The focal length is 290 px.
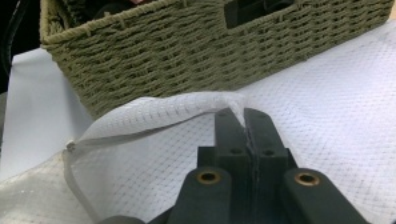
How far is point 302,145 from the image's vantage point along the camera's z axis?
258 millimetres

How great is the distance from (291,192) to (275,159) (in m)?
0.015

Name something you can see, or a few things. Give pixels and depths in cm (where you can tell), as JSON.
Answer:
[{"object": "woven basket", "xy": [199, 42], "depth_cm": 27.6}, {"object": "white mesh bag", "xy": [152, 117]}]

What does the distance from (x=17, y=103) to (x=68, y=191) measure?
7.28 inches

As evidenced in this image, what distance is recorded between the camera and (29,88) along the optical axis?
0.401 m

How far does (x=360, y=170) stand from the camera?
0.231m

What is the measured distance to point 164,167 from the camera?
26.5 centimetres

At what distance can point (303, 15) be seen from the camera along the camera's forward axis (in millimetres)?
306

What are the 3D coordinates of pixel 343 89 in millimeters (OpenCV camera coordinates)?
(154, -23, 297)

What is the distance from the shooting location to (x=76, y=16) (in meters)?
0.444

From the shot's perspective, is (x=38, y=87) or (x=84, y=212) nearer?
(x=84, y=212)

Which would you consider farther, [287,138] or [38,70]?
[38,70]

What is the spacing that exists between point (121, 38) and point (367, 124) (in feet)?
0.766

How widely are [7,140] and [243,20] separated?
29.1cm

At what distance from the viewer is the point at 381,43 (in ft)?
1.106

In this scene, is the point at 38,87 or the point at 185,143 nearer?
the point at 185,143

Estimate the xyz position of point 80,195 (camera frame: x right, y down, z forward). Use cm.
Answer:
(-10.1, 7.2, 25.6)

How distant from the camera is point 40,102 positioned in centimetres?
37.6
